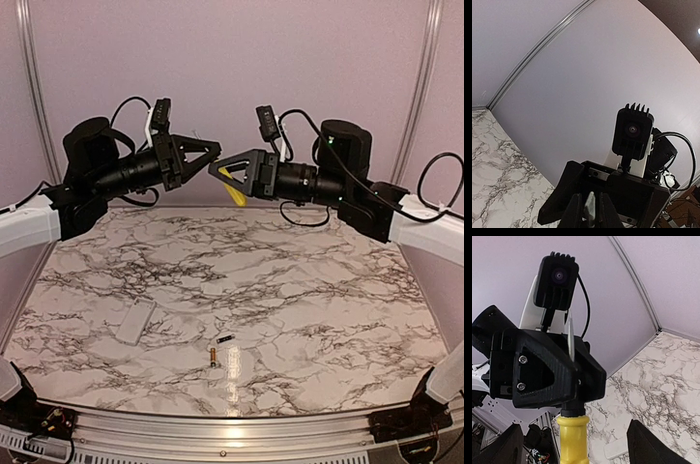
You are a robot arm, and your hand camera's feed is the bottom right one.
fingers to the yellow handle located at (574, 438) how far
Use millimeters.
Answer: 15 mm
